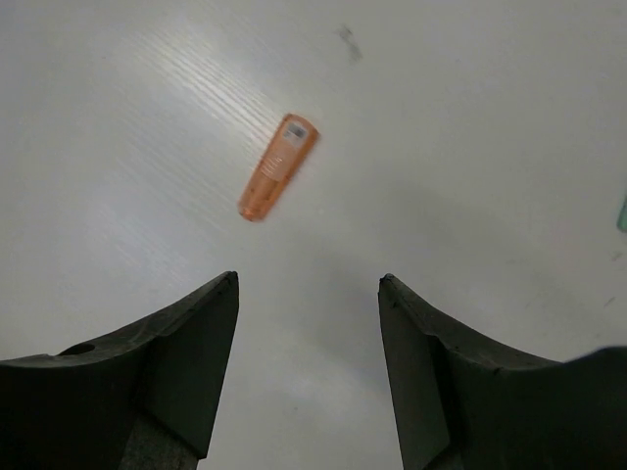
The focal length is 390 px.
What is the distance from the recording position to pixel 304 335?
0.311 meters

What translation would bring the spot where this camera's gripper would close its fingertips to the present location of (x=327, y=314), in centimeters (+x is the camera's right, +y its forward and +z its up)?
(1.0, 15.9, -4.7)

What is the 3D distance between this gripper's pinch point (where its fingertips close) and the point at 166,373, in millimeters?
74

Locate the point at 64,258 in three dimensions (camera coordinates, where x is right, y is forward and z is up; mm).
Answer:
(-207, 305, -21)

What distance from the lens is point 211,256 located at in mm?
302

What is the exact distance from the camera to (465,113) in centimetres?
28.2

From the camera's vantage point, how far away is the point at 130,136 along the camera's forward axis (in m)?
0.290

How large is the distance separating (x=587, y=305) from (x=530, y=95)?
0.171m

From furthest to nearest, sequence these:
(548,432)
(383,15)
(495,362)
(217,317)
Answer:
1. (383,15)
2. (217,317)
3. (495,362)
4. (548,432)

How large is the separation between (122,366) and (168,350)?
0.71 inches

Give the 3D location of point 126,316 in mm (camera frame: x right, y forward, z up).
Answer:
(-159, 312, -69)

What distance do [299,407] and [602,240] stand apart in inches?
10.86

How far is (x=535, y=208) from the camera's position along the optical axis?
0.292 meters

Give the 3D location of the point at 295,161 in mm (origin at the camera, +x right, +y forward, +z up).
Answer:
(-19, 280, 52)

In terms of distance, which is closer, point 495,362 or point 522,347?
point 495,362

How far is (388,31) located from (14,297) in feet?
1.184

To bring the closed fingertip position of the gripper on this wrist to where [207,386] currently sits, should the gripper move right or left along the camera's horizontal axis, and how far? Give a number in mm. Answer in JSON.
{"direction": "left", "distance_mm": 27}

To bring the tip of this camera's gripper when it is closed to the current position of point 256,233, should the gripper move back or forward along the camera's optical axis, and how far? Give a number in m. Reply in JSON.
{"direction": "forward", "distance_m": 0.150}

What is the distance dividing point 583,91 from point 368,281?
0.211m

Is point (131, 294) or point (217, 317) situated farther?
point (131, 294)

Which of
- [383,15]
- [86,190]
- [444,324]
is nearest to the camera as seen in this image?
[444,324]

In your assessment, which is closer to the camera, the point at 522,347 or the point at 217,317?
the point at 217,317

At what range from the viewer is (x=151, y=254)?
0.995 feet

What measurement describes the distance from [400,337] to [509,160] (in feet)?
0.763

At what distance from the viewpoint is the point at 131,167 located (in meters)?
0.293

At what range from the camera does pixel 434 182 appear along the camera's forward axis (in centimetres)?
29.0

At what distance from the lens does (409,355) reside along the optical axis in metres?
0.096
